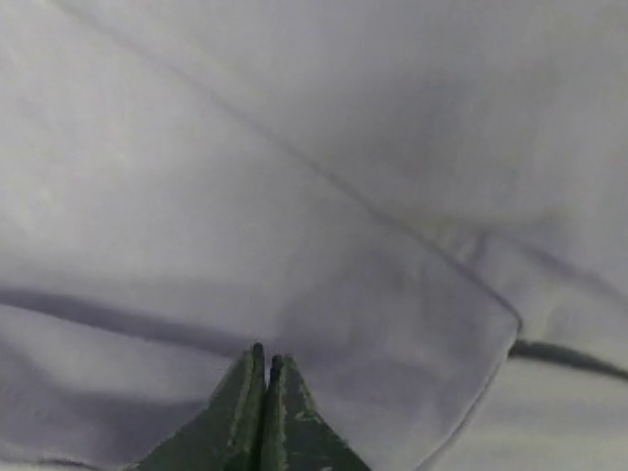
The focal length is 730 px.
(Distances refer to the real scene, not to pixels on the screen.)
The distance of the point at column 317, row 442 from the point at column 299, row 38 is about 8.9 cm.
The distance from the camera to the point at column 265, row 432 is 10.2 cm.
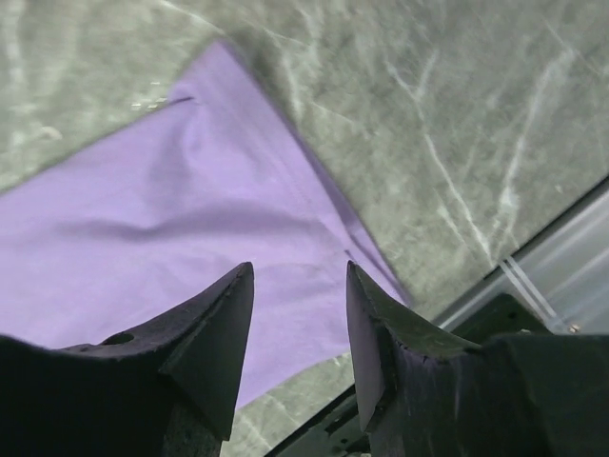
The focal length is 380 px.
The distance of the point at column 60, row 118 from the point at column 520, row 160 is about 27.8 cm.
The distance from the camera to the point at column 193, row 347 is 7.8 cm.
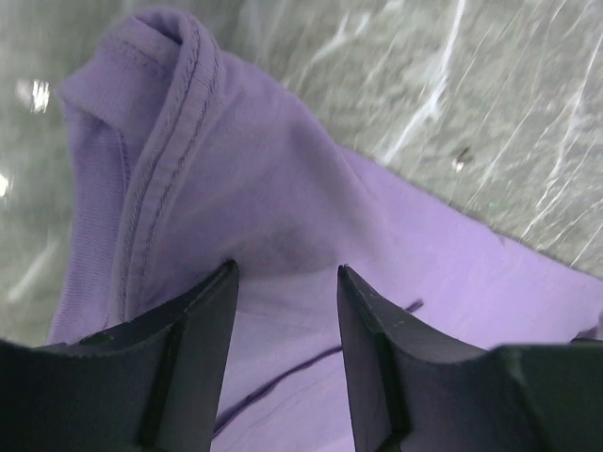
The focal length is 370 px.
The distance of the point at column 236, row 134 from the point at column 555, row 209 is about 24.4 cm.
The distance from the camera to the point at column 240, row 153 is 12.5 cm.
